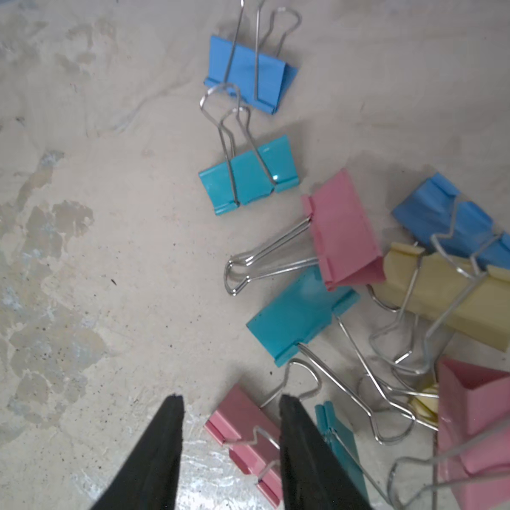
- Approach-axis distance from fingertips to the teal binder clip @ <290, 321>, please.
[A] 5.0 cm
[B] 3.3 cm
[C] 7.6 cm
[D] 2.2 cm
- A
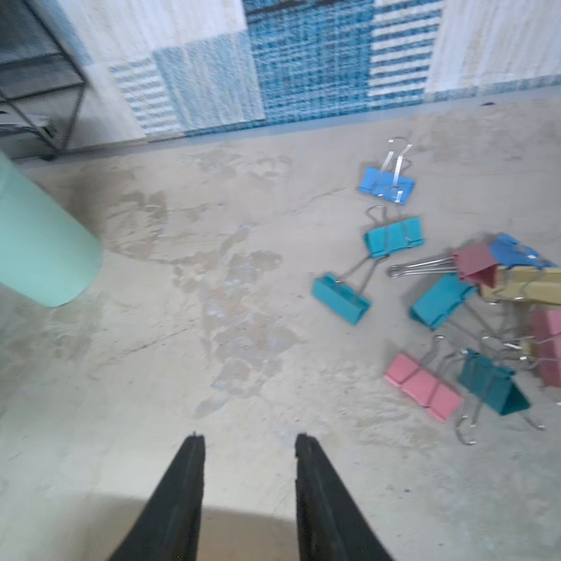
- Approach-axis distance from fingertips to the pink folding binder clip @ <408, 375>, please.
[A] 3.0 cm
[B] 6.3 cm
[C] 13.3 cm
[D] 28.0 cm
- C
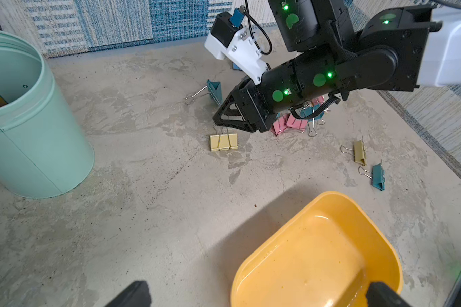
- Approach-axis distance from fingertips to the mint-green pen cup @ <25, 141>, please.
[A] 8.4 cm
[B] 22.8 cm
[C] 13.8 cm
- C
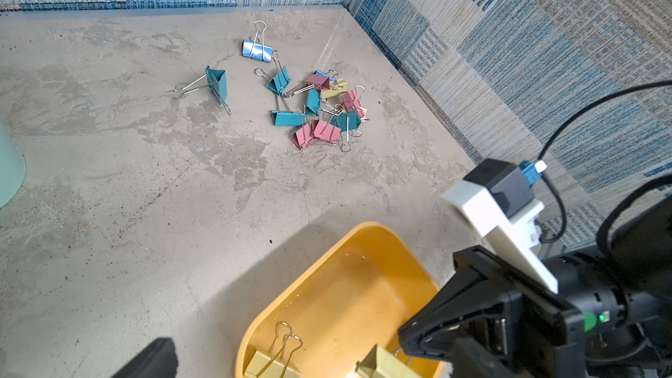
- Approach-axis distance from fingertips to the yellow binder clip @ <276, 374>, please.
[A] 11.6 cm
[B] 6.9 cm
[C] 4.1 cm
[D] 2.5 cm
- A
